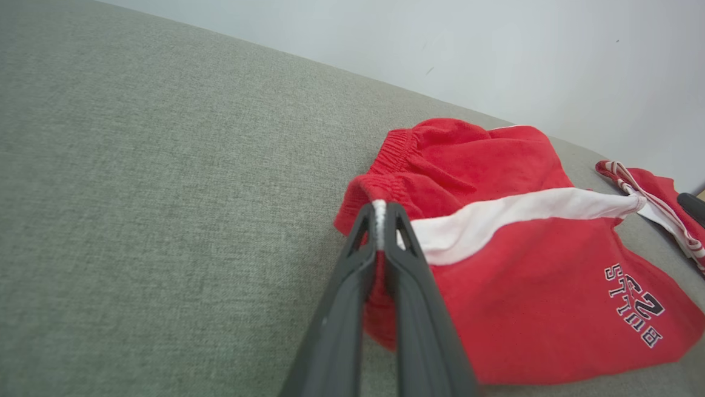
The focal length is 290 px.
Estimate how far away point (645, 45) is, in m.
0.589
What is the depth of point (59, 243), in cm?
11.0
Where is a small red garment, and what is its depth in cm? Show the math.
Pixel: (571, 314)
Edges: (412, 128), (636, 368)
Size in pixels = sqrt((636 - 412)^2 + (368 - 128)^2) = 328 px
Actual size: about 21.2 cm
Depth = focal length * actual size / size in pixels = 290 * 21.2 / 328 = 18.7 cm
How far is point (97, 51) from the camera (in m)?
0.195
